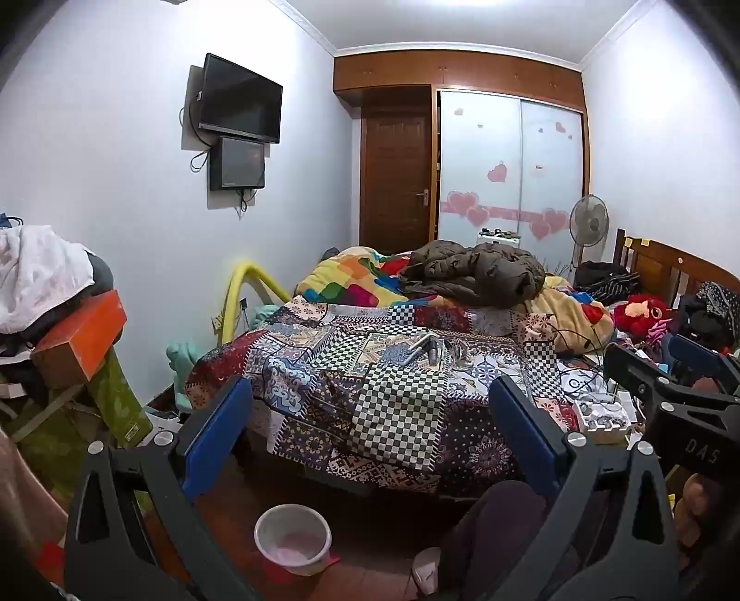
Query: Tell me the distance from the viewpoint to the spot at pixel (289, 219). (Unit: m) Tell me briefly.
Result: 2.013 m, roughly.
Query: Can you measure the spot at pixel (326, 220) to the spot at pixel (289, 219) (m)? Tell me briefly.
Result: Approximately 0.673 m.
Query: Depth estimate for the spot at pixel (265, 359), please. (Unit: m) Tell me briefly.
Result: 0.634 m.
